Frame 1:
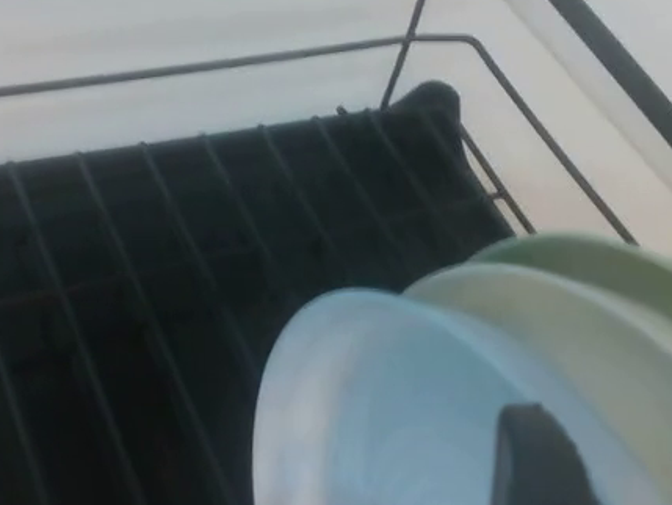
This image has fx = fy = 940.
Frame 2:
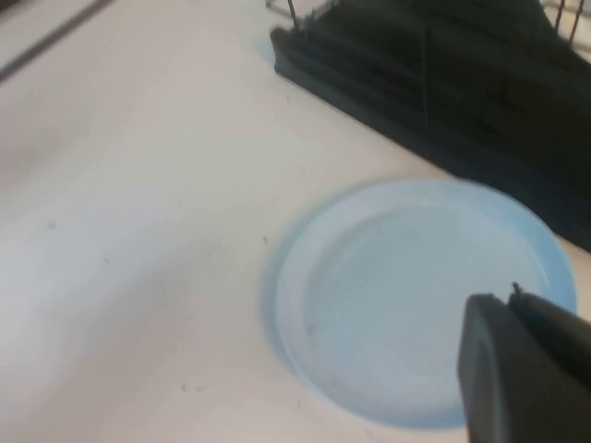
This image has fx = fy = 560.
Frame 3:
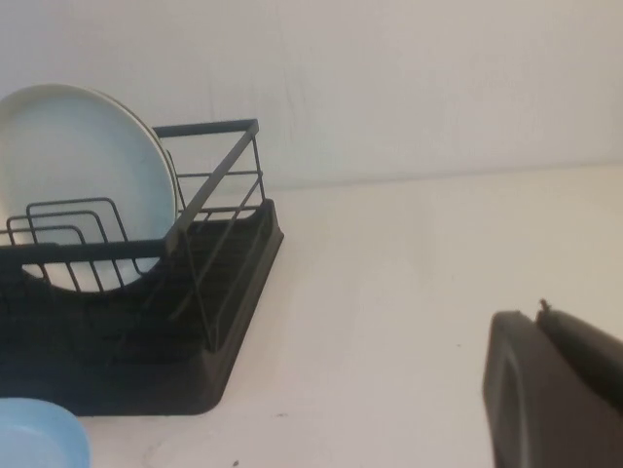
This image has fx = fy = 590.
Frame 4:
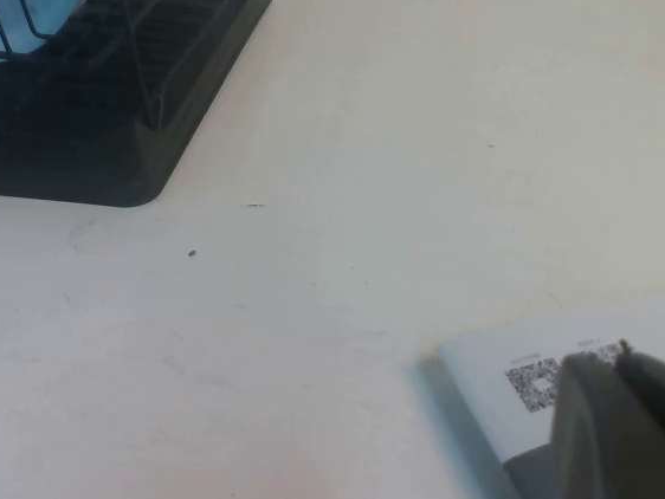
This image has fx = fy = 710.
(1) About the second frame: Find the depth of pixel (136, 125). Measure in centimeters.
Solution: 56.2 centimetres
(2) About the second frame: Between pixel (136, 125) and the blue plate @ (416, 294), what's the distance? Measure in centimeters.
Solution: 33.4 centimetres
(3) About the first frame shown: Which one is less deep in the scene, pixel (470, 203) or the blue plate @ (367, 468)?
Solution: the blue plate @ (367, 468)
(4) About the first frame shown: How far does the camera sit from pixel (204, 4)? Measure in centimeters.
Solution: 48.9 centimetres
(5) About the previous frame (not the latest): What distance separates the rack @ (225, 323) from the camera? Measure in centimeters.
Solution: 45.1 centimetres
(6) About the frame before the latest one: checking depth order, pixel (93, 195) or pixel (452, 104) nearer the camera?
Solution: pixel (93, 195)
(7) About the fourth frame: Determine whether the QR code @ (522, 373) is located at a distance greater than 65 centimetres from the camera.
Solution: no
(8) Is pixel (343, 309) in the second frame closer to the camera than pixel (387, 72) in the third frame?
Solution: yes
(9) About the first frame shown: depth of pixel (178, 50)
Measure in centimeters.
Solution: 49.4 centimetres
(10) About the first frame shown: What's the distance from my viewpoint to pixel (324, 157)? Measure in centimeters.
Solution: 45.9 centimetres
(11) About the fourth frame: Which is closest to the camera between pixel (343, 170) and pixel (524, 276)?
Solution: pixel (524, 276)
